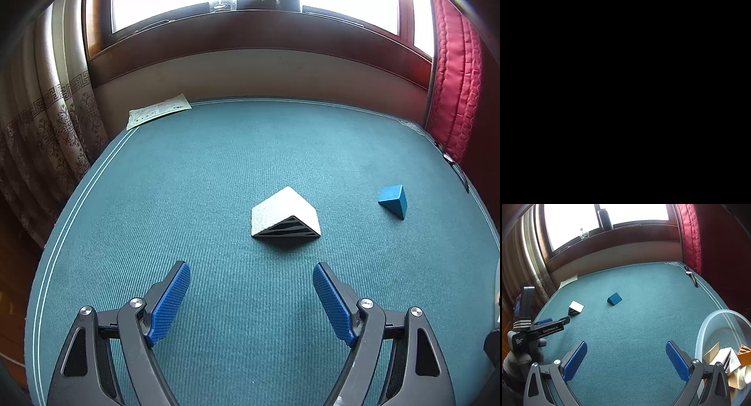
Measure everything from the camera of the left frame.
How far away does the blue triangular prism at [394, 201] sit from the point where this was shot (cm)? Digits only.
16.1
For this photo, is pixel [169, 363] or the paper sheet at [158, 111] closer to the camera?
pixel [169, 363]
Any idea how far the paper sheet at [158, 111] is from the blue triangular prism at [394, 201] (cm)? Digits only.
44.6
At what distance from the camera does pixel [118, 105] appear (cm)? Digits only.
40.7
